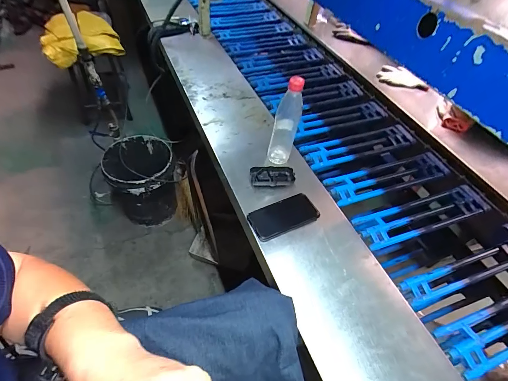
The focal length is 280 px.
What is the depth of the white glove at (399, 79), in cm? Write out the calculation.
Edges: (376, 77), (428, 85)
Real span ≈ 20.9 cm
Apparent span = √((428 − 376)² + (85 − 77)²) = 53 px
Distance from the camera = focal length × real span / apparent span = 280 × 20.9 / 53 = 110.4 cm
